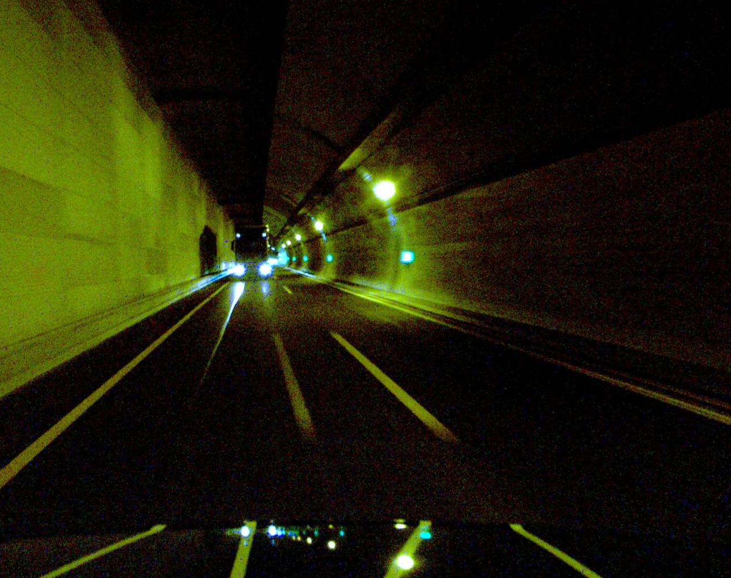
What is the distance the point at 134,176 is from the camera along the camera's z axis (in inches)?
611

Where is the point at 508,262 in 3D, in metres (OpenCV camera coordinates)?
(2.95, -0.60, 12.25)

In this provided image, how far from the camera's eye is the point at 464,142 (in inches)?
482

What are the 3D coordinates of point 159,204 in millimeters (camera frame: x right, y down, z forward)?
(-8469, -3453, 19805)

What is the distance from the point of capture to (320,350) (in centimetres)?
916

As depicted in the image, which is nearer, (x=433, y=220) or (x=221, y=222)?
(x=433, y=220)

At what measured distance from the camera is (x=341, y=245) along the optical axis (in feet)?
112

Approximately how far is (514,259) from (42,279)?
9.60m

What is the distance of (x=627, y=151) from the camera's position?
825 cm

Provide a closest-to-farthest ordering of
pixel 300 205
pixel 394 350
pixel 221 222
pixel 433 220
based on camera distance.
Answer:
pixel 394 350, pixel 433 220, pixel 300 205, pixel 221 222

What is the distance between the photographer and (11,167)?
719cm

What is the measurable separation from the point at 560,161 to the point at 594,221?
1.20 m

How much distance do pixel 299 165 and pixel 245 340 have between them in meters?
17.9

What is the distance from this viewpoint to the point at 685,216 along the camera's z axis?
25.1ft

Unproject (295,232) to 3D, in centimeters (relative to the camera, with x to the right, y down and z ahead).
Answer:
(-897, -690, 6305)

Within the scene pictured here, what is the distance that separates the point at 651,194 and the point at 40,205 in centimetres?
964

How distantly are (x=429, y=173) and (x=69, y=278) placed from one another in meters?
9.99

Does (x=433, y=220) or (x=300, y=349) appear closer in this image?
(x=300, y=349)

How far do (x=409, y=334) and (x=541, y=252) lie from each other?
9.73 ft

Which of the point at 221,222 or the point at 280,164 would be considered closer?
the point at 280,164

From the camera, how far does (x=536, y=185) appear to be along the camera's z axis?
10.7m

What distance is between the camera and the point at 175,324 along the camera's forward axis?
12.7m

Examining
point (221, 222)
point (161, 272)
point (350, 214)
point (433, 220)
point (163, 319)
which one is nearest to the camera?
point (163, 319)
